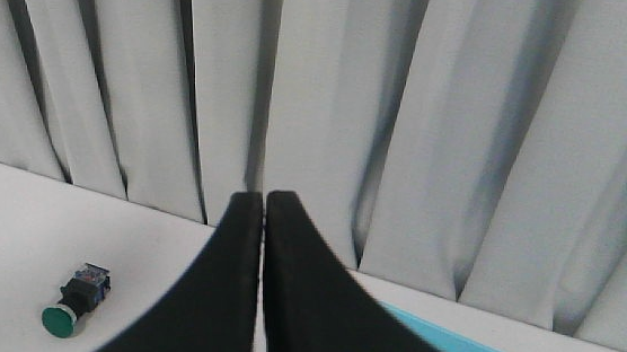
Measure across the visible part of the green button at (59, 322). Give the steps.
True span ≈ 3.7 cm
Opposite edges: (45, 308), (70, 333)
Span in pixels = √((70 − 45)² + (333 − 308)²) = 35 px
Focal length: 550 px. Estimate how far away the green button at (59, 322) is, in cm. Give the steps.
Depth = focal length × true span / span in pixels = 550 × 3.7 / 35 = 58.1 cm
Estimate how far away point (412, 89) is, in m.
0.512
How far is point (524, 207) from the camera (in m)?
0.533
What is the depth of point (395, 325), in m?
0.069
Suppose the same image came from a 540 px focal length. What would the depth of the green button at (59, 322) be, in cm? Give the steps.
Depth = focal length × true span / span in pixels = 540 × 3.7 / 35 = 57.1 cm
